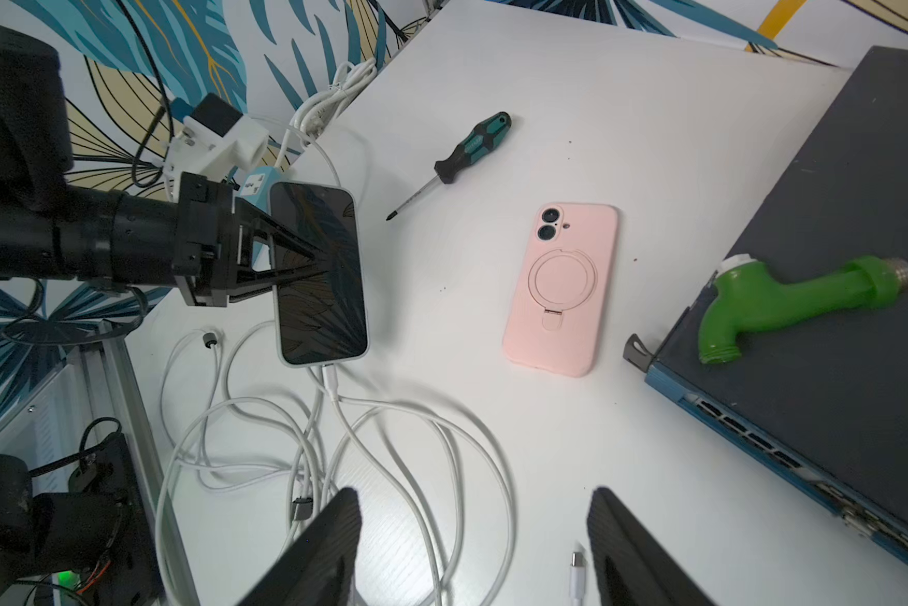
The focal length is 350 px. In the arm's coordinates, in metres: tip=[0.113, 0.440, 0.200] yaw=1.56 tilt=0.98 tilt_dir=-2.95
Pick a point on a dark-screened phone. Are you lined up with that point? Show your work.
Dark-screened phone: at (318, 276)
Going straight down, the gripper lands at: (548, 505)
Error right in the image ≈ -0.179 m
Error up in the image ≈ 0.169 m
Image right, in the arm's axes = (cos(yaw), sin(yaw)) = (cos(1.56), sin(1.56)) = (0.011, 1.000)
Image up, in the arm's axes = (-sin(yaw), cos(yaw)) = (-1.000, 0.011)
Move = error right × image right + error up × image up = -0.179 × (0.011, 1.000) + 0.169 × (-1.000, 0.011) = (-0.171, -0.177) m
Goal = tip + move = (0.113, 0.440) + (-0.171, -0.177) = (-0.058, 0.263) m
Length of the move = √((-0.171)² + (-0.177)²) = 0.246 m
Lined up (within 0.02 m)? 0.246 ≥ 0.02, so no
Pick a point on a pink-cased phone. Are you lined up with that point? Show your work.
Pink-cased phone: at (561, 289)
Going straight down, the gripper lands at: (548, 505)
Error right in the image ≈ 0.028 m
Error up in the image ≈ 0.156 m
Image right, in the arm's axes = (cos(yaw), sin(yaw)) = (cos(1.56), sin(1.56)) = (0.011, 1.000)
Image up, in the arm's axes = (-sin(yaw), cos(yaw)) = (-1.000, 0.011)
Move = error right × image right + error up × image up = 0.028 × (0.011, 1.000) + 0.156 × (-1.000, 0.011) = (-0.156, 0.030) m
Goal = tip + move = (0.113, 0.440) + (-0.156, 0.030) = (-0.043, 0.470) m
Length of the move = √((-0.156)² + 0.030²) = 0.159 m
Lined up (within 0.02 m)? 0.159 ≥ 0.02, so no
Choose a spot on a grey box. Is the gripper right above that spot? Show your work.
Grey box: at (869, 187)
Going straight down, the gripper lands at: (548, 505)
Error right in the image ≈ 0.227 m
Error up in the image ≈ 0.168 m
Image right, in the arm's axes = (cos(yaw), sin(yaw)) = (cos(1.56), sin(1.56)) = (0.011, 1.000)
Image up, in the arm's axes = (-sin(yaw), cos(yaw)) = (-1.000, 0.011)
Move = error right × image right + error up × image up = 0.227 × (0.011, 1.000) + 0.168 × (-1.000, 0.011) = (-0.166, 0.229) m
Goal = tip + move = (0.113, 0.440) + (-0.166, 0.229) = (-0.053, 0.669) m
Length of the move = √((-0.166)² + 0.229²) = 0.283 m
Lined up (within 0.02 m)? 0.283 ≥ 0.02, so no
